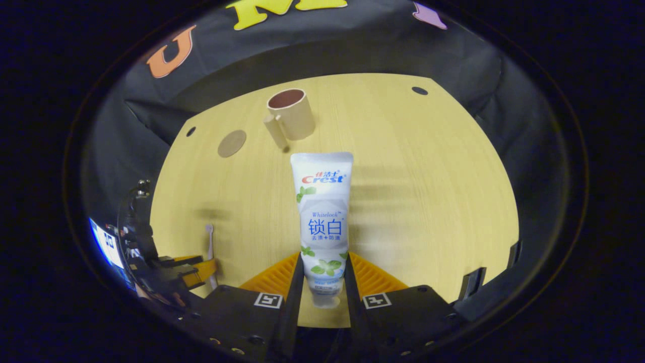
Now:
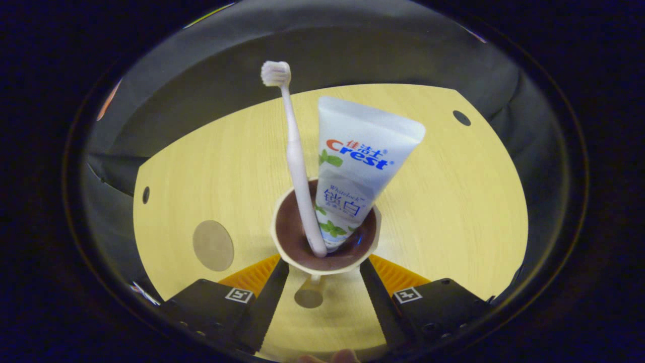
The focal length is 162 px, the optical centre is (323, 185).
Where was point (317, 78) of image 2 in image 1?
[317, 71]
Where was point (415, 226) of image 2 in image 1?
[349, 132]
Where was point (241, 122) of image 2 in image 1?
[270, 93]
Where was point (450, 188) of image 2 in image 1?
[384, 119]
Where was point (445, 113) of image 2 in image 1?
[403, 88]
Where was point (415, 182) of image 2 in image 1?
[356, 114]
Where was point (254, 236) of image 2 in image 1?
[259, 135]
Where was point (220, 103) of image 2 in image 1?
[259, 82]
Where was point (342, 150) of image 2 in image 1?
moved
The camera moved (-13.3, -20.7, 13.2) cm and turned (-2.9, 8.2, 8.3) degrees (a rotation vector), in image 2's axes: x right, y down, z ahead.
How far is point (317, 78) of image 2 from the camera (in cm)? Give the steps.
Match in image 1: (317, 71)
Lens distortion: too large to triangulate
Estimated depth: about 25.9 cm
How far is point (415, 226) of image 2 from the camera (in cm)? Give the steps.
Match in image 1: (349, 132)
Lens distortion: too large to triangulate
Estimated depth: about 18.4 cm
